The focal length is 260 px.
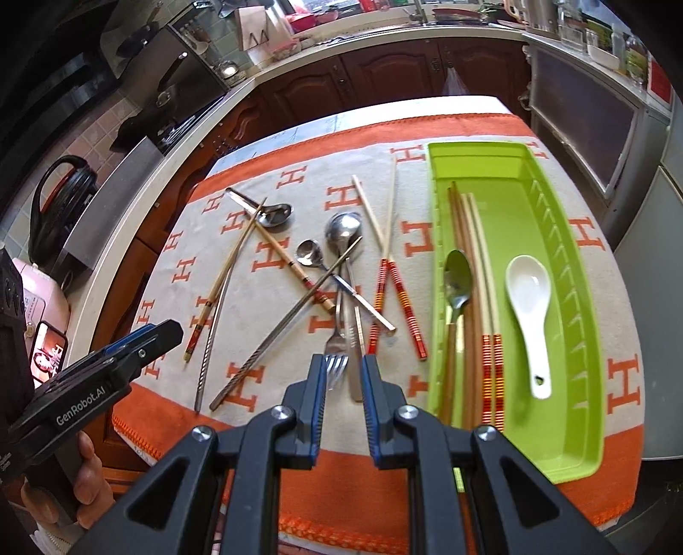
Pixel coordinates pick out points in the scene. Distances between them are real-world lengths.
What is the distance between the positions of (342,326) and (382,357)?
1.74 inches

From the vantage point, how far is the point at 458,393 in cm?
16.2

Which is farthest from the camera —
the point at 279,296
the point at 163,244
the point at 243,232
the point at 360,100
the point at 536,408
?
the point at 360,100

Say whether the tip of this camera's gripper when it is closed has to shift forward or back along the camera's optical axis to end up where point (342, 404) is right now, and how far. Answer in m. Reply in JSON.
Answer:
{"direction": "forward", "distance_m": 0.059}

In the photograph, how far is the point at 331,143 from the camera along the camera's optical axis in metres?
0.380

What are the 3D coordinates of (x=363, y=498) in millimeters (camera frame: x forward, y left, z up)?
(147, -15, -148)

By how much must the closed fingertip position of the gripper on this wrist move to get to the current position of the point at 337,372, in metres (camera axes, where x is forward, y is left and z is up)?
(0.071, 0.005, -0.026)

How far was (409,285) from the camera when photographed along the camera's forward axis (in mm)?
218

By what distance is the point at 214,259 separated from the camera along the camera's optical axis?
333 millimetres

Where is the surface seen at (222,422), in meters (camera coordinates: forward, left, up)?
(0.212, 0.116, -0.124)

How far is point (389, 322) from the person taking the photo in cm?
20.8

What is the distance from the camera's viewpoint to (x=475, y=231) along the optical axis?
0.209 meters

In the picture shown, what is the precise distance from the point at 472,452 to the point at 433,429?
0.016m

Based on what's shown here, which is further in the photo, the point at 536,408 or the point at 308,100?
the point at 308,100

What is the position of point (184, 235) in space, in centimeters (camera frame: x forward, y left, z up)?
(41.0, 29.2, 10.8)

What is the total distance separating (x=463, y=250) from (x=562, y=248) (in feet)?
0.296

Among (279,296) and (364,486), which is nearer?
(364,486)

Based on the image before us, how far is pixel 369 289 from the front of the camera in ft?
0.752

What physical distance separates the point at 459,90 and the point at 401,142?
2.461 feet

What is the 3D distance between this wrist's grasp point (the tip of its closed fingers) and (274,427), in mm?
63

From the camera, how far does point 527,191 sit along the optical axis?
211 mm

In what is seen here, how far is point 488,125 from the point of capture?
0.290 meters

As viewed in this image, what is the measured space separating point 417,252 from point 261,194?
26.7 cm

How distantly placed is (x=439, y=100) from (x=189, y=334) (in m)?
0.569

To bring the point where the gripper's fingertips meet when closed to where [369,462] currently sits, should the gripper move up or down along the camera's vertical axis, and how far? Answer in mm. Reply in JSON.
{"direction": "down", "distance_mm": 85}

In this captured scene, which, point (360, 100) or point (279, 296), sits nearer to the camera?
point (279, 296)

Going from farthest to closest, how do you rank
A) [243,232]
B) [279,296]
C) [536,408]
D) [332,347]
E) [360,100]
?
[360,100] → [243,232] → [279,296] → [332,347] → [536,408]
